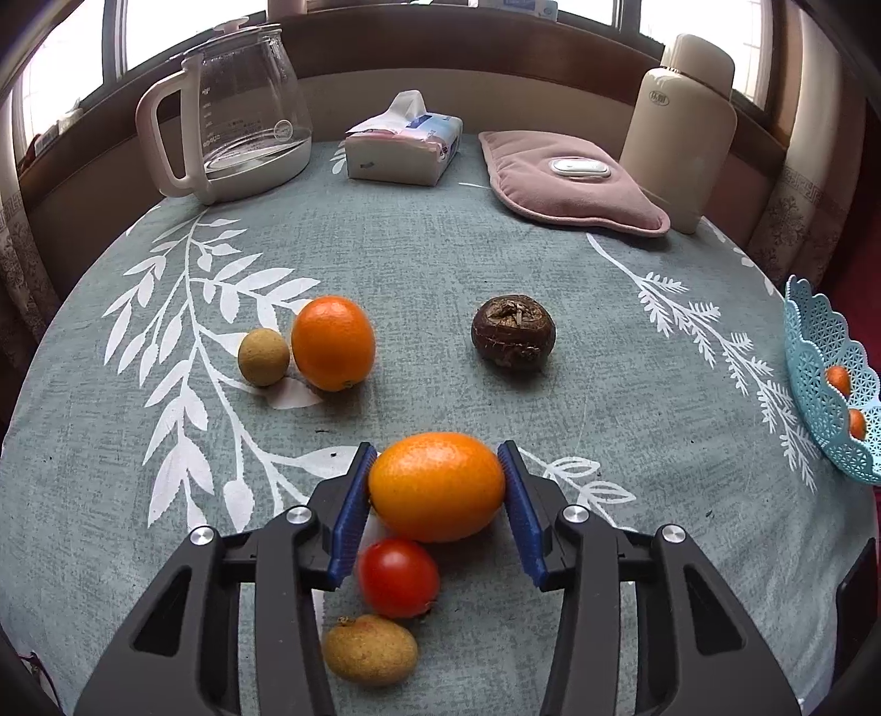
By true physical size, the smaller of the dark fruit located at (x=512, y=329) and the tomato located at (x=399, y=578) is the tomato.
The dark fruit located at (x=512, y=329) is the target; the vertical direction the tomato located at (x=399, y=578) needs to travel in the image is up.
In terms of distance from the viewer, the dark fruit located at (x=512, y=329) is, compared with the tomato located at (x=399, y=578), farther.
